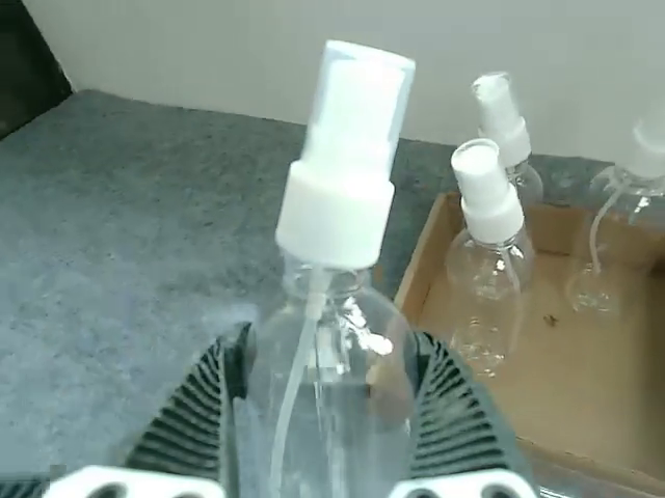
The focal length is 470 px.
Which of pixel column 206, row 447 and the cardboard box at column 583, row 372 is at the greater distance from the camera?
cardboard box at column 583, row 372

Are the camera and the capped bottle at column 343, row 197 separated by more than 40 mm? Reply YES or NO.
YES

In terms of depth, which comes first from the camera: pixel column 575, row 76 or pixel column 223, row 447?
pixel column 223, row 447

Tell me by how much pixel column 253, row 301 is farther from the camera than pixel column 640, row 441. Give it in mm. Digits only.
105

